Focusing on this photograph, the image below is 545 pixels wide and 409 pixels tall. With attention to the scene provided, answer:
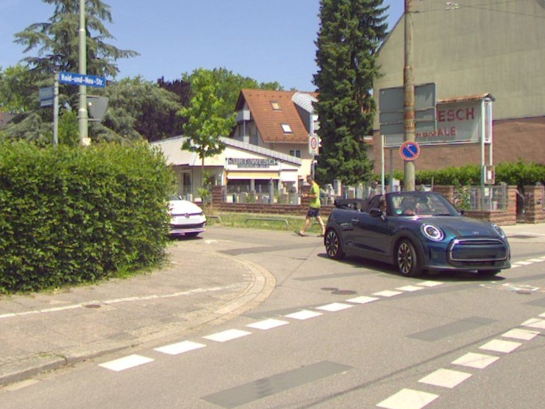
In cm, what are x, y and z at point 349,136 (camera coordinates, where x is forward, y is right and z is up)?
(4454, 494, 437)

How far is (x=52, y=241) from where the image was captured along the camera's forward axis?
8.49 metres

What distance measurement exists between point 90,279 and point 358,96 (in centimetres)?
3708

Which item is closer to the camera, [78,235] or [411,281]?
[78,235]

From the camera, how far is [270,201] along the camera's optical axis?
32.9 m

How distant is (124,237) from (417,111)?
14.0 metres

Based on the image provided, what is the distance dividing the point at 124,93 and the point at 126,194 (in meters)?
66.9

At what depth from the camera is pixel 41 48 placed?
228 ft

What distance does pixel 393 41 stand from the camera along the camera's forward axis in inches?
1759

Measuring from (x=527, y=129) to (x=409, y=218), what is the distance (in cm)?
3003

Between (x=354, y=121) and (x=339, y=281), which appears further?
(x=354, y=121)

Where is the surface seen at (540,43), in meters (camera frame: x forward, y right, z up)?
(38.25, 14.26, 8.52)

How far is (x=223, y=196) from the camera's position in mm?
33088

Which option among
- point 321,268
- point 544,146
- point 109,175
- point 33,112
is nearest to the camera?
point 109,175

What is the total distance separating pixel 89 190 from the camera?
887 centimetres

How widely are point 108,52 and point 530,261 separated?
67.8m

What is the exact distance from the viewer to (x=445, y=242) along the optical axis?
10837 mm

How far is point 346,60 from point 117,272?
120 ft

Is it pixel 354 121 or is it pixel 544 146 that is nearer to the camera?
pixel 544 146

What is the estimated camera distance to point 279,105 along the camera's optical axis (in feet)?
233

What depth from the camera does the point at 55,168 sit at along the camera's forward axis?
27.1 feet

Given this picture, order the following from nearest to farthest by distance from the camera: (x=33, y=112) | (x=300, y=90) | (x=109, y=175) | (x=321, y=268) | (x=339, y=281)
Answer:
(x=109, y=175) < (x=339, y=281) < (x=321, y=268) < (x=33, y=112) < (x=300, y=90)

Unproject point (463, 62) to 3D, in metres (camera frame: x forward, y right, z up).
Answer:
(41.32, 11.18, 8.26)
